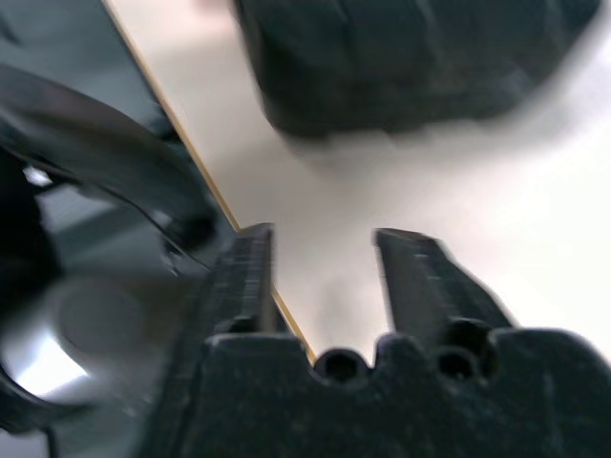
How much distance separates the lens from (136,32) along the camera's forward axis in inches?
7.97

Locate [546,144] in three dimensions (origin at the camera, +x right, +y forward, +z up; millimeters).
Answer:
(117, 179, 39)

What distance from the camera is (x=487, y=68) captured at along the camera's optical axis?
14.5cm

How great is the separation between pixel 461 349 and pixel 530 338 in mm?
12

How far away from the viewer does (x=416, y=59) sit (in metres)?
0.141

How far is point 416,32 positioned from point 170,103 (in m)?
0.119

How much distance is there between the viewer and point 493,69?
0.146 meters

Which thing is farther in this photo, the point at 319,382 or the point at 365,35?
the point at 365,35

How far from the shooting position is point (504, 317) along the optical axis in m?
0.068

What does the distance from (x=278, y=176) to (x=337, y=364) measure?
0.396 ft

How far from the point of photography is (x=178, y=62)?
19.6 cm

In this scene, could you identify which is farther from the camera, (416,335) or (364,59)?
(364,59)

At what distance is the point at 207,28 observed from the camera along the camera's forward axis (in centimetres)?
20.4

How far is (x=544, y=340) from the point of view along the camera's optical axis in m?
0.063

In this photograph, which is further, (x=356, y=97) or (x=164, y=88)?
(x=164, y=88)

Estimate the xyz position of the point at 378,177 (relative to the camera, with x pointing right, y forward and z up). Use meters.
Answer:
(0.035, 0.173, 0.022)

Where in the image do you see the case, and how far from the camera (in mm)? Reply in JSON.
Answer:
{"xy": [421, 57], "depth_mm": 141}

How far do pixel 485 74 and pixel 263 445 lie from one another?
0.501ft
